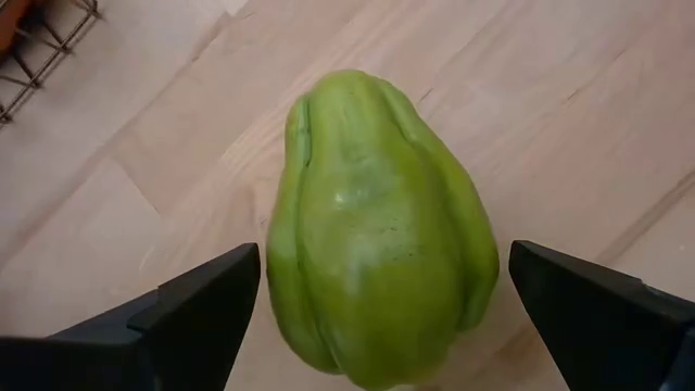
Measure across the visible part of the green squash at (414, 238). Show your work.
True span ~ 6.8 cm
Edge pixels: (273, 215), (497, 253)
Apparent span = sqrt((497 - 273)**2 + (253 - 215)**2) = 227 px
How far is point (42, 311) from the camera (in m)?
0.17
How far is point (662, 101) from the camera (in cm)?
13.0
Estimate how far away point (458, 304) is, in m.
0.09
